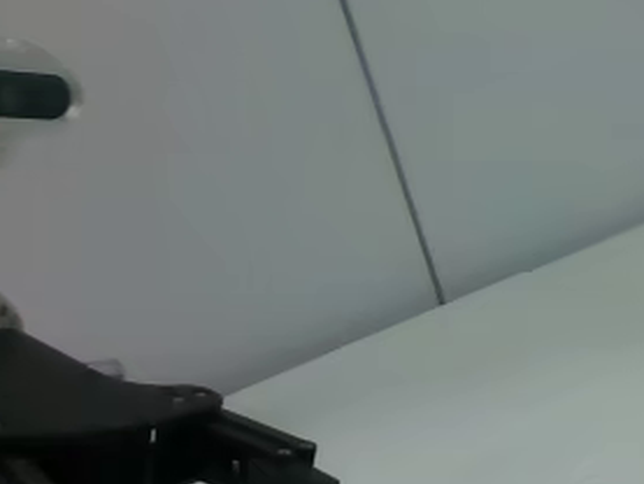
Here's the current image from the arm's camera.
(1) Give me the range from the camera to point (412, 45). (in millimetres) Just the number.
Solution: 877
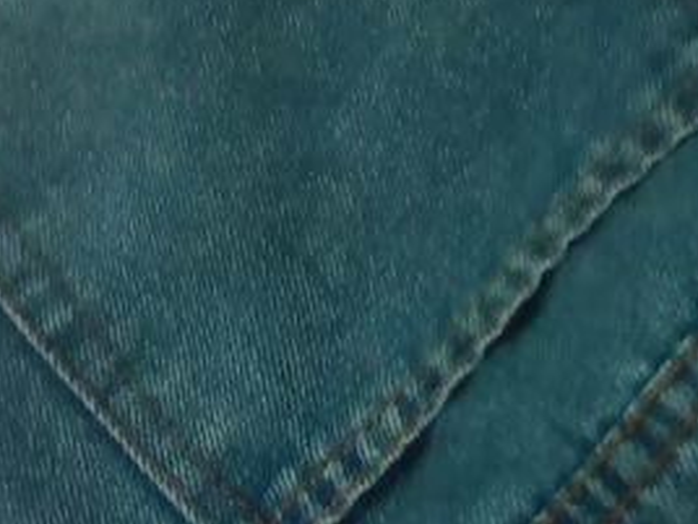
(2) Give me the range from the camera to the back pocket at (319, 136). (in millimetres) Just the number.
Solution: 265
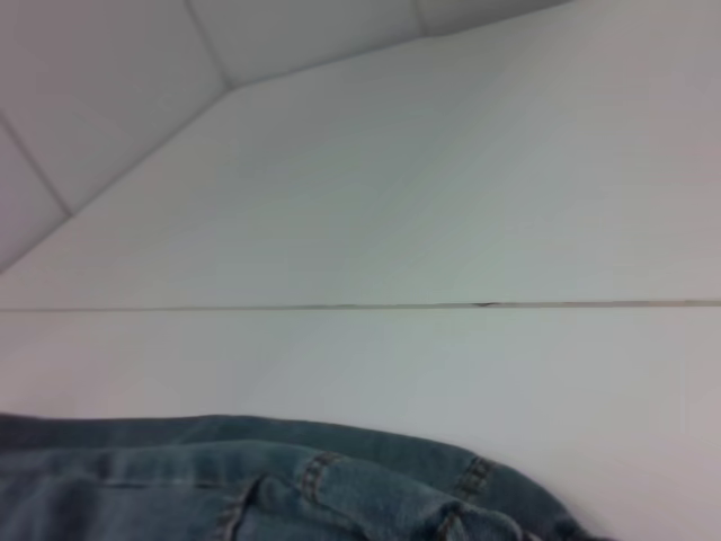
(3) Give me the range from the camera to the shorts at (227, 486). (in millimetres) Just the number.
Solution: 354
